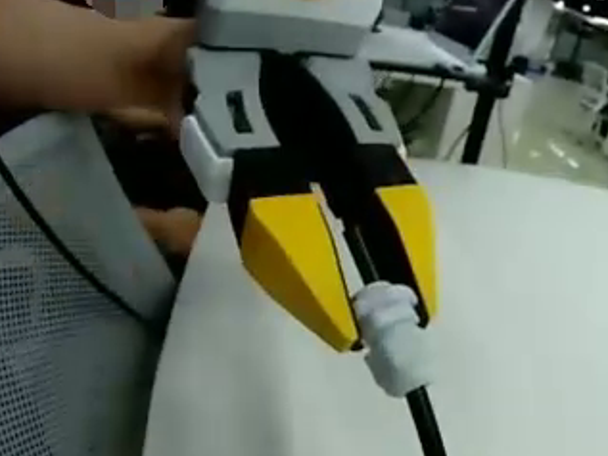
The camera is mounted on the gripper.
How much distance separates the camera from the spot at [96, 315]? -> approx. 23.6 centimetres
How much distance separates the camera from the spot at [259, 181]? -> approx. 12.6 centimetres
How much distance separates the camera from the spot at [110, 320]? -> approx. 24.5 centimetres
